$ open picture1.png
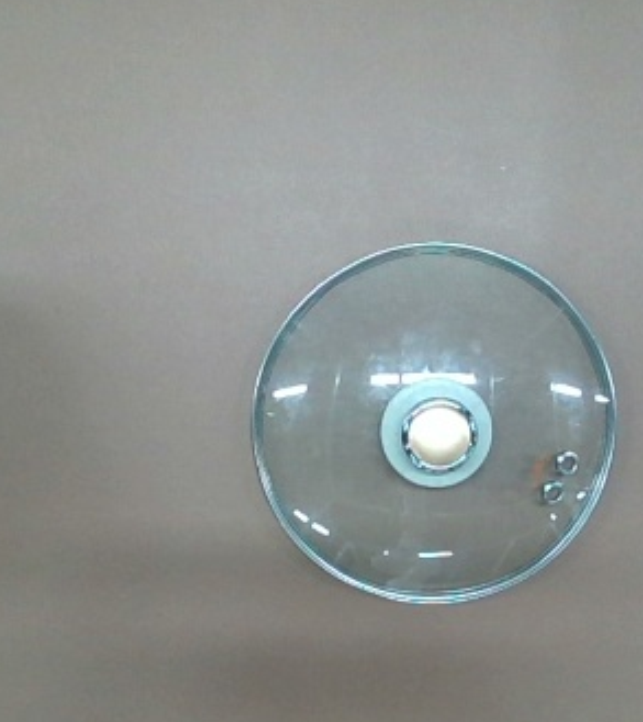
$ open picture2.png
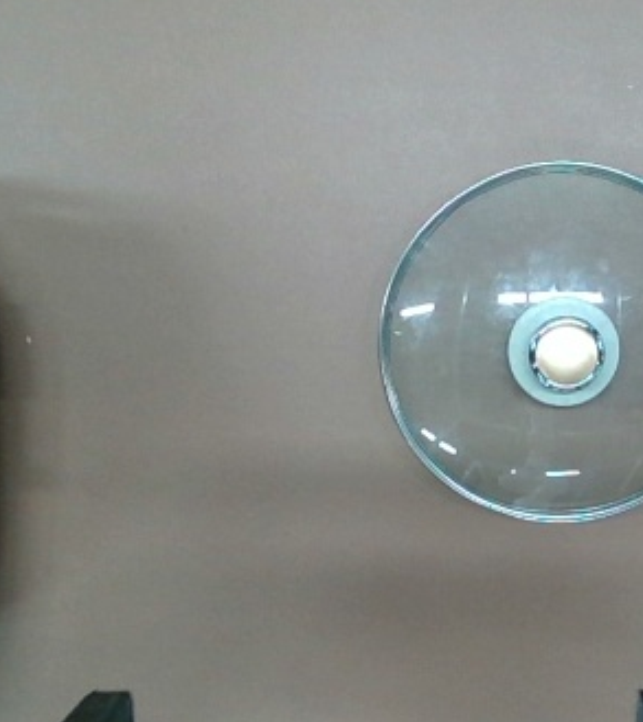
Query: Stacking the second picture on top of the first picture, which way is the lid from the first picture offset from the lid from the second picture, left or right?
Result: left
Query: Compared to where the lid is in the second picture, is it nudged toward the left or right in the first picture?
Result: left
